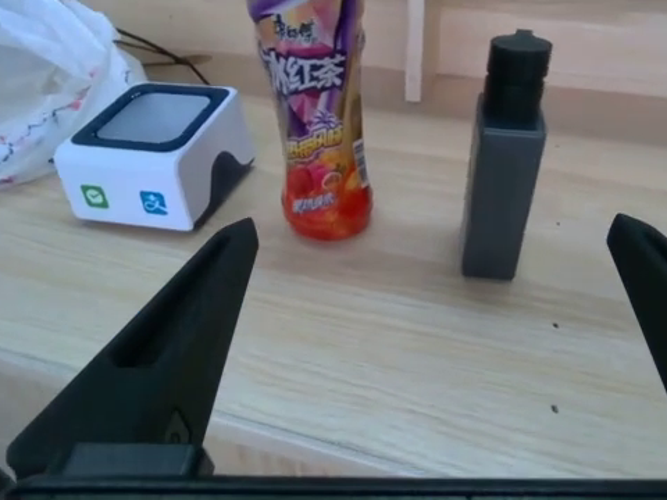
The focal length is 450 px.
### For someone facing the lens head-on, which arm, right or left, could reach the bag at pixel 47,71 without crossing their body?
right

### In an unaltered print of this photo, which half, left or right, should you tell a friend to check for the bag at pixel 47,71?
left

